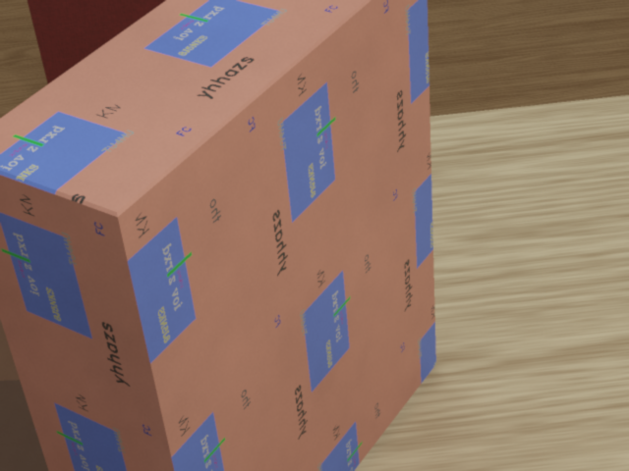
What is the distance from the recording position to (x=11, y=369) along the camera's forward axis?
1.819 ft

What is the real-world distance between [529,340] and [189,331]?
8.93 inches

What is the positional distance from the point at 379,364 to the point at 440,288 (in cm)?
10.1

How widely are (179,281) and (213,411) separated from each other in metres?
0.056

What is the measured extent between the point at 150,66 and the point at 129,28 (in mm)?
26

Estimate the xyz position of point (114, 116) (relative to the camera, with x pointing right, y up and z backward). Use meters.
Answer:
(-0.056, 0.034, -0.351)

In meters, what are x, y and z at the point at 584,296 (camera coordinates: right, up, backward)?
(0.122, -0.028, -0.564)

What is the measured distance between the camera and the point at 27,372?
1.283 feet

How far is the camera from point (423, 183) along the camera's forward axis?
46.9cm

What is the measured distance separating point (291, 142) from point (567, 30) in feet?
6.309

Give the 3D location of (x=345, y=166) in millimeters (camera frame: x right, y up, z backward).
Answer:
(10, 23, -411)

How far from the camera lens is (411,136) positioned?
17.64 inches

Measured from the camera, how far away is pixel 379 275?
45.9 centimetres

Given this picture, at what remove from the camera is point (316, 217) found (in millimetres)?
405

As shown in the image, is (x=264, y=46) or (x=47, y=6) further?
(x=47, y=6)

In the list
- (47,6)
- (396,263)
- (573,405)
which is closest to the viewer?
(396,263)

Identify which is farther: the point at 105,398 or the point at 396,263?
the point at 396,263

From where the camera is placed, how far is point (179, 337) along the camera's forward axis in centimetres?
35.5

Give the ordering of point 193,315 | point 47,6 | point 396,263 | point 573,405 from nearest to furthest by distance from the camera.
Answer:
1. point 193,315
2. point 396,263
3. point 573,405
4. point 47,6

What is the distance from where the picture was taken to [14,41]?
2.345 metres

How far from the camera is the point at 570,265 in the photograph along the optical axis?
1.907 ft

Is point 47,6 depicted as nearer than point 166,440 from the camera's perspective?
No

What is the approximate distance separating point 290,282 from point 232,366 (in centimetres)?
3.5
